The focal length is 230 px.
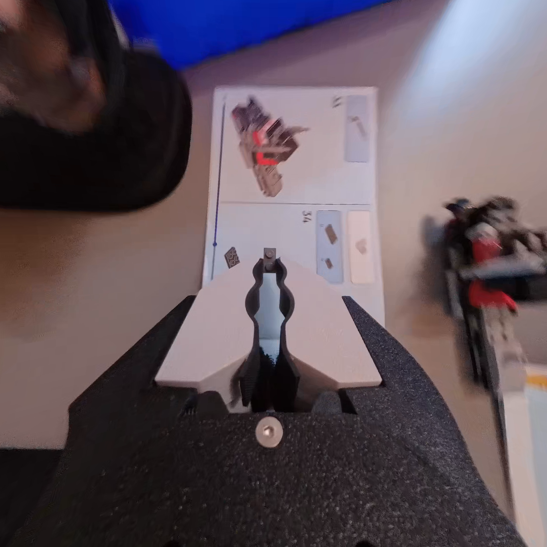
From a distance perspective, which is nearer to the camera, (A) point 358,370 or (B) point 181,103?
(A) point 358,370

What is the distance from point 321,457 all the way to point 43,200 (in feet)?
0.743

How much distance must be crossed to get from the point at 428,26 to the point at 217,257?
25.8 centimetres

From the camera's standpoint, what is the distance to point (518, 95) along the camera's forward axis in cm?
18.2

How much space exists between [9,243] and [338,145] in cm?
26.1

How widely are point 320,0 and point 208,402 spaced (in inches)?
10.64

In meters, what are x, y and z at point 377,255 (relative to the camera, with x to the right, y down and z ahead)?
(0.076, -0.013, 0.167)

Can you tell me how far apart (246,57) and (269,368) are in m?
0.245

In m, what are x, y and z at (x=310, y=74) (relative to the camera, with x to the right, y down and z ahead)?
(0.030, -0.161, 0.186)

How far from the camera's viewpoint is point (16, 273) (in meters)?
0.169

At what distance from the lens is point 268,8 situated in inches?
6.56

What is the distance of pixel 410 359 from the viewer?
0.071 metres

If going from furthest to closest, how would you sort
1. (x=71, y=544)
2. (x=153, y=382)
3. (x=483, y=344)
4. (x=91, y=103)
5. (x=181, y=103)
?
(x=181, y=103), (x=483, y=344), (x=91, y=103), (x=153, y=382), (x=71, y=544)

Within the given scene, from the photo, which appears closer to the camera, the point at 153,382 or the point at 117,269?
the point at 153,382

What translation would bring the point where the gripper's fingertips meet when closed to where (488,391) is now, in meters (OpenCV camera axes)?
(0.139, 0.083, 0.002)

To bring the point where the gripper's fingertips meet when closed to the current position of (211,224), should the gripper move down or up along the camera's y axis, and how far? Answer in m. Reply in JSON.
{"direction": "up", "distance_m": 0.028}

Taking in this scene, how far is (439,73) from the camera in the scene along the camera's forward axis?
0.607ft

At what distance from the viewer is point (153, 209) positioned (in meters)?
0.174

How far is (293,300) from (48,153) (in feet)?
0.655

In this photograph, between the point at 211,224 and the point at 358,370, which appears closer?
the point at 358,370

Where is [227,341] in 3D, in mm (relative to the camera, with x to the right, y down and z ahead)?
(-15, 22, 76)

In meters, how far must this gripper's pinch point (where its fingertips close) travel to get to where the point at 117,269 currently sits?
0.115

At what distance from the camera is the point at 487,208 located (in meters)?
0.140

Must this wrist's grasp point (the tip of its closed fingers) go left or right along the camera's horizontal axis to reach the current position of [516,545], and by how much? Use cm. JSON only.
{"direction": "right", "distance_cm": 4.4}

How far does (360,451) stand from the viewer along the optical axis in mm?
47

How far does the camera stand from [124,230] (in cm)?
17.2

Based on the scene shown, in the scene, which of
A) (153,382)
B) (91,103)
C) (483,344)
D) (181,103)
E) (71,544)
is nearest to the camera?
(71,544)
